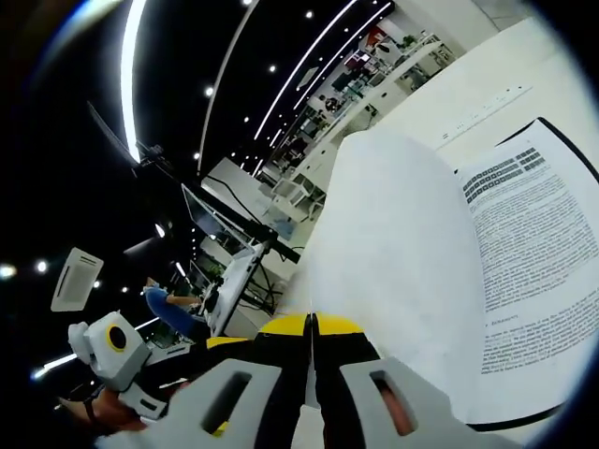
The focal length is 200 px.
**Question:** So how far away from us is pixel column 235, row 239 in this picture? Use a full sentence.
**Answer:** In camera coordinates, pixel column 235, row 239 has a depth of 18 in.

**Question:** What's farther from the viewpoint: pixel column 307, row 280 or pixel column 457, row 268? Use a full sentence.
**Answer:** Given pixel column 307, row 280 and pixel column 457, row 268, the farther one from the lens is pixel column 307, row 280.

**Question:** What distance separates pixel column 307, row 280 from pixel column 457, row 268? Use a full sentence.
**Answer:** The actual distance between pixel column 307, row 280 and pixel column 457, row 268 is close to 14 in.

**Question:** So is pixel column 374, row 329 further from the camera than 18 in, would you say? True or false?
**Answer:** False

